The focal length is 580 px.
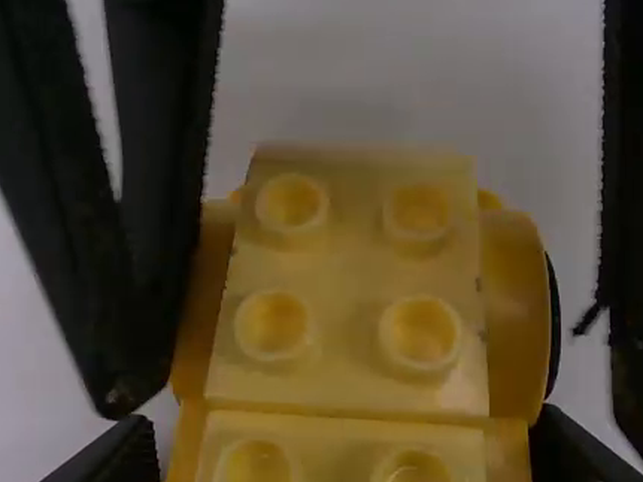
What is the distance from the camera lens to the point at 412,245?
2.93 inches

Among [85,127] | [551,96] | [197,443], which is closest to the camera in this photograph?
[85,127]

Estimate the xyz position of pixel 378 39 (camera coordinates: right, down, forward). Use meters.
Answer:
(0.015, -0.054, 0.156)

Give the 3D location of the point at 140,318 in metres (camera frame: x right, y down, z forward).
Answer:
(-0.023, 0.010, 0.074)

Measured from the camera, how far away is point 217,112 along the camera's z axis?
14.6cm

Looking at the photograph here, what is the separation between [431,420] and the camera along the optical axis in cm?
6.7

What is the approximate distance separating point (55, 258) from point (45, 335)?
2.51 inches

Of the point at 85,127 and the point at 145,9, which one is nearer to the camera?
the point at 85,127

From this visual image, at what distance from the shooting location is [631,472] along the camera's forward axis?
0.069 meters

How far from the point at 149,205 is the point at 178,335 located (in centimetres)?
2.0

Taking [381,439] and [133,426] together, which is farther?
[133,426]

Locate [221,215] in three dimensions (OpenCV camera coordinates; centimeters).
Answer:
(-1.6, -0.4, 9.3)

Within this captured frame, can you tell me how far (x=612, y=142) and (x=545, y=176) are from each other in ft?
0.195

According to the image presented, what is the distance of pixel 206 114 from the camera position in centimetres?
8.9

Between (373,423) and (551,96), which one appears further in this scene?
(551,96)

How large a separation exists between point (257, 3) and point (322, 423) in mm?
134

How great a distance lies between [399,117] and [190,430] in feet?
0.293

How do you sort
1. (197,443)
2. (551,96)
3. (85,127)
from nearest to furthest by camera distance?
(85,127)
(197,443)
(551,96)

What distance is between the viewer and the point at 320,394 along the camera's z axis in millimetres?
68

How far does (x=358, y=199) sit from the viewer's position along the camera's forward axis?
80 millimetres

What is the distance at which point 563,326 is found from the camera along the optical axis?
11.2 centimetres

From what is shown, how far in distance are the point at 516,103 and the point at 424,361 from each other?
9.5 cm

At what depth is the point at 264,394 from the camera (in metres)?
0.068
